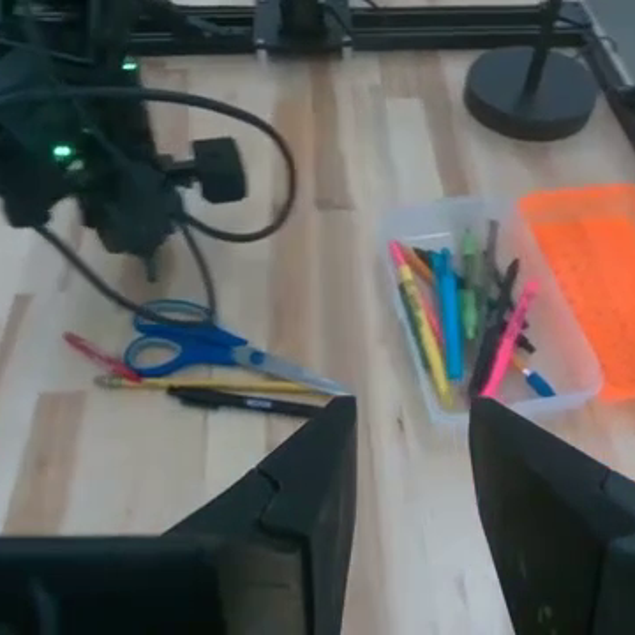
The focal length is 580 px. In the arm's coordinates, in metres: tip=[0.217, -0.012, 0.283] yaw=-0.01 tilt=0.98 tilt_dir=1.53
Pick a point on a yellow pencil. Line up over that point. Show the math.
Yellow pencil: at (235, 385)
Where the gripper would land: below the picture
Gap right in the picture ≈ -0.096 m
Gap up in the picture ≈ 0.173 m
Picture right, in the arm's axes = (cos(yaw), sin(yaw)) = (cos(-0.01), sin(-0.01)) = (1.000, -0.010)
Picture up, in the arm's axes = (-sin(yaw), cos(yaw)) = (0.010, 1.000)
Move = gap right * picture right + gap up * picture up = -0.096 * (1.000, -0.010) + 0.173 * (0.010, 1.000) = (-0.094, 0.174) m
New position = tip + move = (0.217, -0.012) + (-0.094, 0.174) = (0.123, 0.162) m
Distance to move = sqrt((-0.094)^2 + 0.174^2) = 0.198 m
Lined up already (within 0.02 m)? 0.198 >= 0.02, so no
